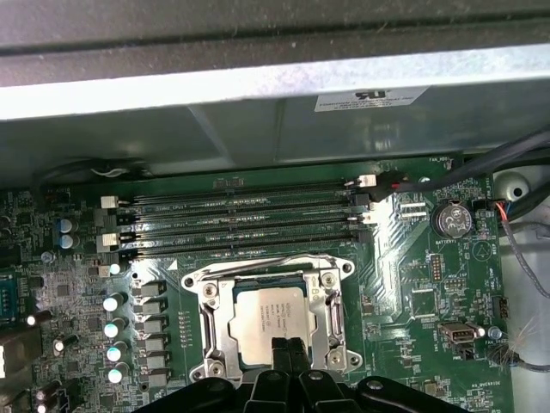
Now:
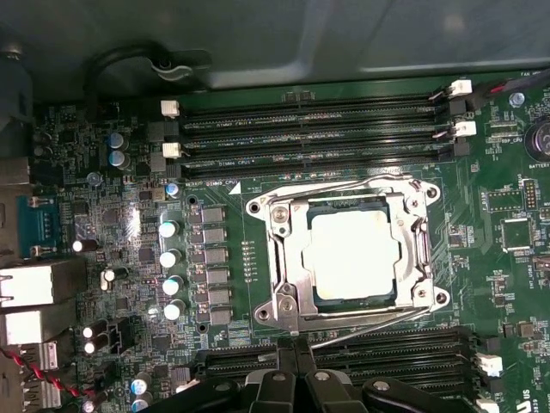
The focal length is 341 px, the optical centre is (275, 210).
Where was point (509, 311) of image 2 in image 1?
[416, 371]
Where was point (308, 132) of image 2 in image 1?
[236, 215]
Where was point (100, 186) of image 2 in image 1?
[53, 263]
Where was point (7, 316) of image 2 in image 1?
out of view
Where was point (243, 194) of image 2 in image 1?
[179, 269]
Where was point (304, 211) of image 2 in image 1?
[230, 287]
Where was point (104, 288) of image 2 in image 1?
[56, 354]
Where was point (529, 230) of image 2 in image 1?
[435, 299]
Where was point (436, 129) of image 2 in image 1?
[351, 212]
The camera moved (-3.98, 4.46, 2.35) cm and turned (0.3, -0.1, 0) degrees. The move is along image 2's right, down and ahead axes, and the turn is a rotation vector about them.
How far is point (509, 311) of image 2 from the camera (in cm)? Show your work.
Match in image 1: (416, 371)
Lens distortion: small
Without the rotation = (416, 371) rotated by (-0.3, 0.1, 0) degrees = (417, 373)
Parallax in x = 417 - 509 = -92 px
Pixels from centre = 417 - 275 = 142 px
Depth = (focal length × move right - pixels from centre × move ahead) / parallax = (341 × (-3.98) - 142 × 2.35) / (-92) = (-1357.18 - 333.7) / (-92) = -1690.88 / (-92) = 18.4 cm
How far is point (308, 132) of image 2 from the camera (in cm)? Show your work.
Match in image 1: (236, 215)
Lens distortion: small
Without the rotation = (236, 215) rotated by (-0.3, 0.1, 0) degrees = (237, 217)
Parallax in y = 217 - 132 = 85 px
Pixels from centre = 217 - 210 = 7 px
Depth = (focal length × move down - pixels from centre × move ahead) / parallax = (341 × 4.46 - 7 × 2.35) / 85 = (1520.86 - 16.45) / 85 = 1504.41 / 85 = 17.7 cm
